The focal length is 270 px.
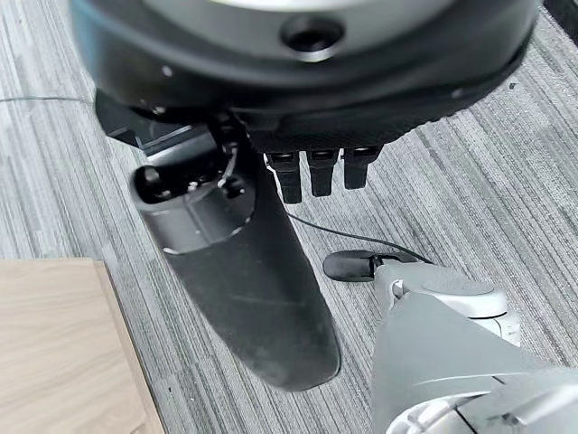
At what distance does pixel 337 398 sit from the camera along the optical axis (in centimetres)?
58.8

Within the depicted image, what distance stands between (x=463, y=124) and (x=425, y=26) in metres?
0.65

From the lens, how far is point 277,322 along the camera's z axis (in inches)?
2.84

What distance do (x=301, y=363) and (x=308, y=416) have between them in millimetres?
638

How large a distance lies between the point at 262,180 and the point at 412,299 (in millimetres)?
226

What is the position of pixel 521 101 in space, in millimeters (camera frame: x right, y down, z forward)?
(467, -250, 538)

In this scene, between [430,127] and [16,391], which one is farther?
[430,127]

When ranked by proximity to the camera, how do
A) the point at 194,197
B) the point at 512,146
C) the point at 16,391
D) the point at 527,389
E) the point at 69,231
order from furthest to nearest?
the point at 69,231, the point at 512,146, the point at 16,391, the point at 527,389, the point at 194,197

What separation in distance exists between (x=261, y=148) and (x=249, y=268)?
0.03 metres

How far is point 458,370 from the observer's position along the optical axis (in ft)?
0.46

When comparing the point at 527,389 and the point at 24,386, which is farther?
the point at 24,386

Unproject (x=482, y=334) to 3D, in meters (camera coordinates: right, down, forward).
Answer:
(0.122, 0.068, 0.170)

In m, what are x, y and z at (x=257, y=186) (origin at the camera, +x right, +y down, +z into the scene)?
(-0.007, -0.010, 0.065)

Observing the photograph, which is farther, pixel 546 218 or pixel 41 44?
pixel 41 44

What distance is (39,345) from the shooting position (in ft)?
1.61

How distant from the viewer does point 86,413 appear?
510 mm

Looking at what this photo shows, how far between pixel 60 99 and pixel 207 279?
106.2cm

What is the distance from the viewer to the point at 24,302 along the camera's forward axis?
1.643 ft

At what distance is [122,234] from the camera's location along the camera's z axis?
722 mm

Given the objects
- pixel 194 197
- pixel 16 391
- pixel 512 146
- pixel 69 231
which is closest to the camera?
pixel 194 197

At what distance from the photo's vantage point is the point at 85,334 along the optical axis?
22.90 inches

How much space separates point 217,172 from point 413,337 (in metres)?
0.18

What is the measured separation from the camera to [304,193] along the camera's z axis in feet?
2.02
